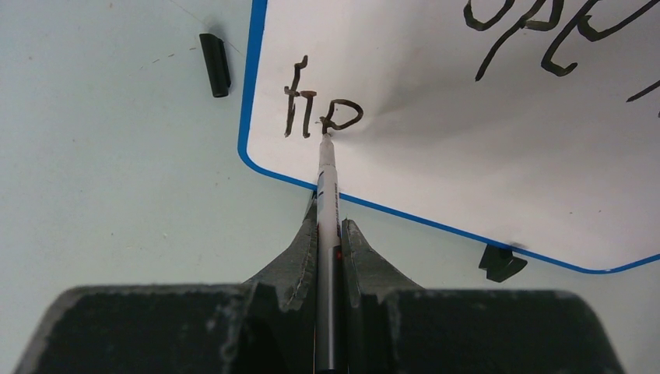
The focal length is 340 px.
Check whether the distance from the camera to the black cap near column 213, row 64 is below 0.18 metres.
no
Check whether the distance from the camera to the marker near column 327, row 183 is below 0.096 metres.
no
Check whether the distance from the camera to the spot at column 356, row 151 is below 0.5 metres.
yes
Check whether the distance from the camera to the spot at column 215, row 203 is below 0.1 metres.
no
